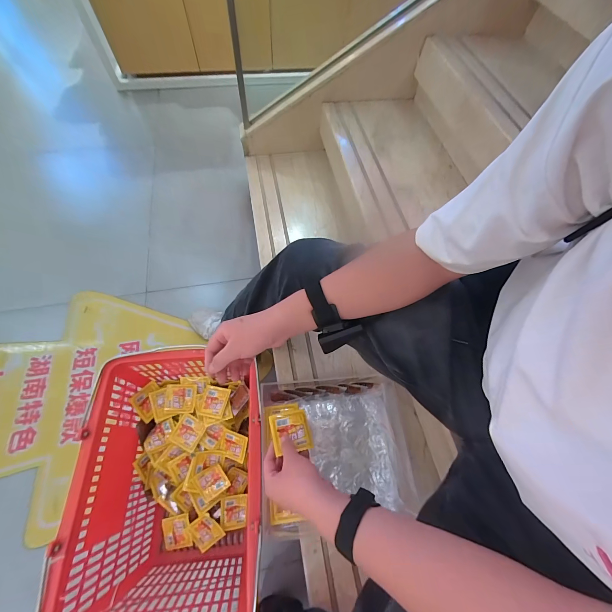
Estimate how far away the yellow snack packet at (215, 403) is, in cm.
67.7
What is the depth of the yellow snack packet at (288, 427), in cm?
47.8
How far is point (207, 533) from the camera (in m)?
0.637
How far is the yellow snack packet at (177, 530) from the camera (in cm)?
65.2
